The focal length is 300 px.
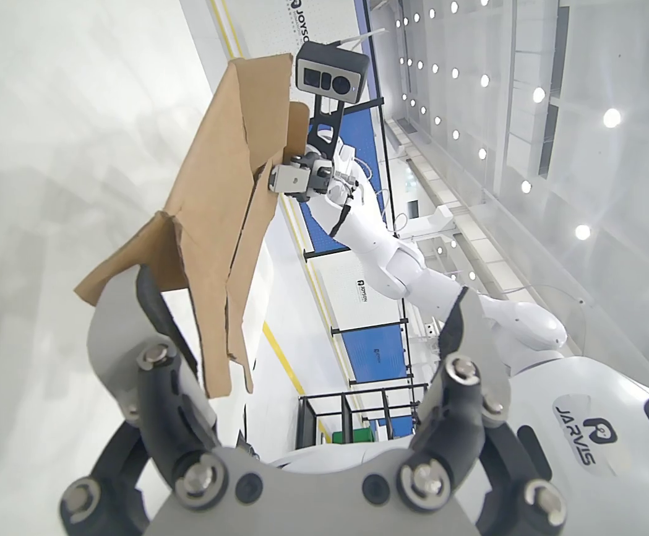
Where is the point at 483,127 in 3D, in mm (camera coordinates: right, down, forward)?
(2545, -2252, 4782)

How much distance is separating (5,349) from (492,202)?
19.343 feet

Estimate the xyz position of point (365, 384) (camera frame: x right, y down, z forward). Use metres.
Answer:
(0.613, 1.723, 4.329)

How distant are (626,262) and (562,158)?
1.373m

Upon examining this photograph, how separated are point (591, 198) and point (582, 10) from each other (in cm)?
187.5

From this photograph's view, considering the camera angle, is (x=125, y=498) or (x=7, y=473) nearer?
(x=125, y=498)

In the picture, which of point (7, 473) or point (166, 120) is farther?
point (166, 120)

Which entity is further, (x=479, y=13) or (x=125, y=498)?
(x=479, y=13)

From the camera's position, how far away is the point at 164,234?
4.23 inches

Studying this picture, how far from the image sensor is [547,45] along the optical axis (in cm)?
322.5

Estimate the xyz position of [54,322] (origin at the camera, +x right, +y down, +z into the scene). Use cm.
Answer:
(-19.7, 4.0, 20.1)

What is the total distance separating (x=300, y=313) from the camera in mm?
3083

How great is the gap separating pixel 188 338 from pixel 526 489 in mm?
376

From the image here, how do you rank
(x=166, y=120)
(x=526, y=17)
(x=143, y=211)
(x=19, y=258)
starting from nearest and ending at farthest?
(x=19, y=258), (x=143, y=211), (x=166, y=120), (x=526, y=17)

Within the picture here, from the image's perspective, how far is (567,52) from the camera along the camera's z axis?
3017mm

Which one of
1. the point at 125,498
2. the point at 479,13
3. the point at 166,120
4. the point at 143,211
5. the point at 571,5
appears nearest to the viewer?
the point at 125,498

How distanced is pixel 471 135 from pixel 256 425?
18.309 feet

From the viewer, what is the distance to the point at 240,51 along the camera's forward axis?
2.499 metres

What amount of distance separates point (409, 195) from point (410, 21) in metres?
3.132

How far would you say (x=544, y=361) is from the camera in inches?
19.14

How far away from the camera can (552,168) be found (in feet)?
12.079

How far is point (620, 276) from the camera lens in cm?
312.0

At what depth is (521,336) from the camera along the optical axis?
52.7 centimetres
